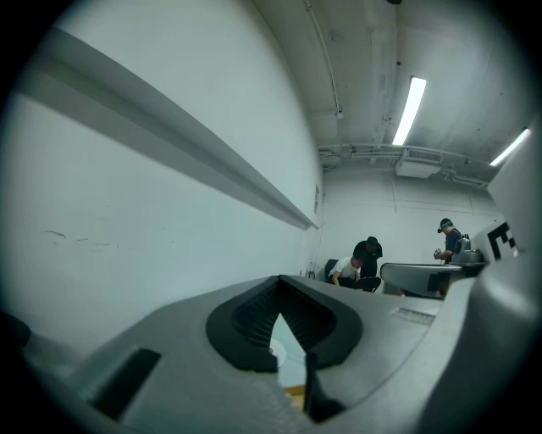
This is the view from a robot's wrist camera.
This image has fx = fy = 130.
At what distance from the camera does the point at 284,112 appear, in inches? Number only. 40.0
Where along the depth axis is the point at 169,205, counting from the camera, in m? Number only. 0.465
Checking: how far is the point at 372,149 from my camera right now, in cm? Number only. 210.4
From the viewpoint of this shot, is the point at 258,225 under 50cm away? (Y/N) N.
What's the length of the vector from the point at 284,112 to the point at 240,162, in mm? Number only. 828
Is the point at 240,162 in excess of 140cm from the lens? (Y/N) N.
